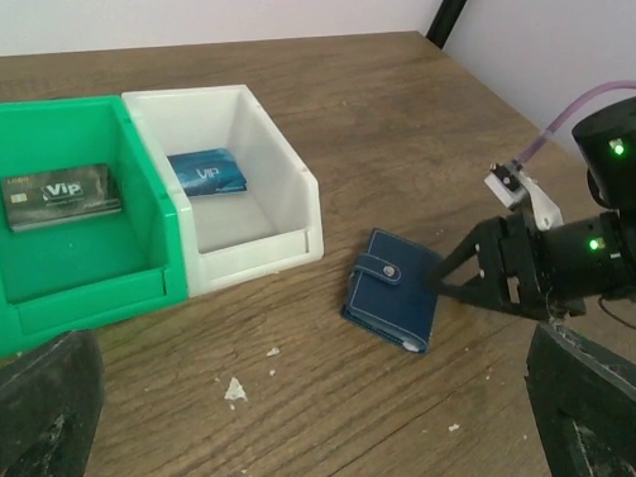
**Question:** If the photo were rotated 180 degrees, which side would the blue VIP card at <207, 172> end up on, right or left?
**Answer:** right

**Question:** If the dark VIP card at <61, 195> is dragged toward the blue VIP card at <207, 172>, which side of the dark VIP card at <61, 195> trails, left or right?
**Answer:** left

